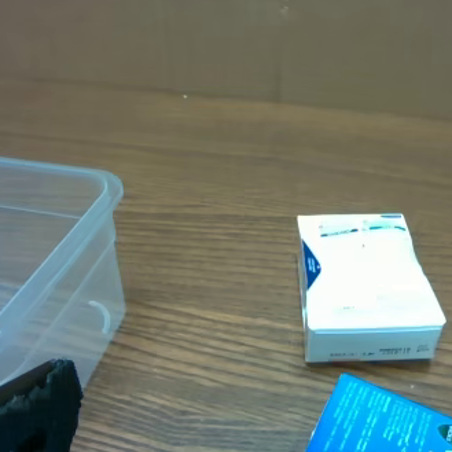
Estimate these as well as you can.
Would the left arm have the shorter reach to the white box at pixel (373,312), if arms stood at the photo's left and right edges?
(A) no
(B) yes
A
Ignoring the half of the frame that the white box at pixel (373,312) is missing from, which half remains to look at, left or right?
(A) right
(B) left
A
